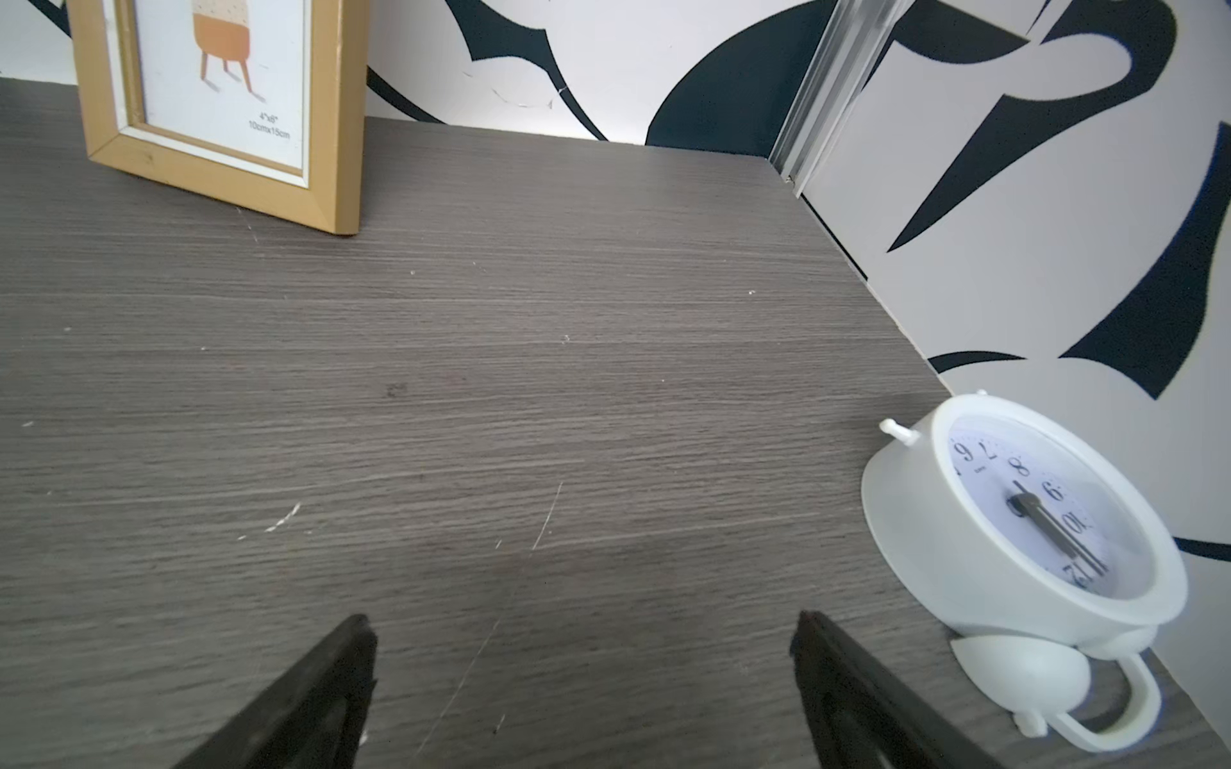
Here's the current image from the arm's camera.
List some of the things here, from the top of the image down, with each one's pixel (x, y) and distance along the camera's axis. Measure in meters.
wooden picture frame: [206, 131]; 0.229 m
white alarm clock: [1006, 526]; 0.157 m

